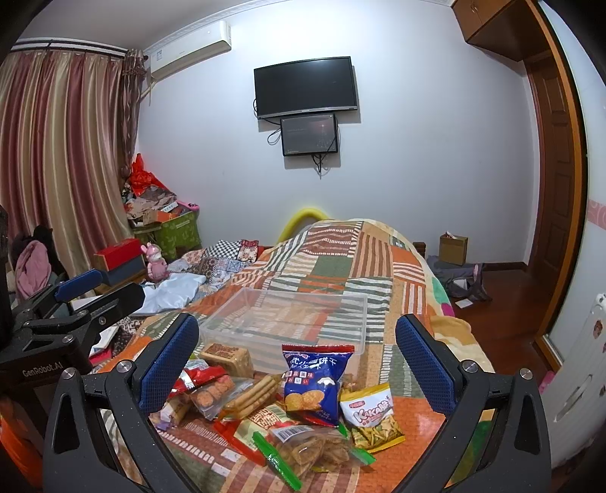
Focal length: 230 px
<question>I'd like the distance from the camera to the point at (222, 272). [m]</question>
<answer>1.173 m.</answer>
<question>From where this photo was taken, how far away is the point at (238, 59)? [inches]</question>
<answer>54.8 in.</answer>
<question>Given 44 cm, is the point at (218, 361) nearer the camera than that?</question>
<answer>Yes.</answer>
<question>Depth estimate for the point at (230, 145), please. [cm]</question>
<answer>168.6 cm.</answer>
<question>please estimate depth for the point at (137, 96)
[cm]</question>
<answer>151.4 cm.</answer>
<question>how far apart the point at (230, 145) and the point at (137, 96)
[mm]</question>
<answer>1255 mm.</answer>
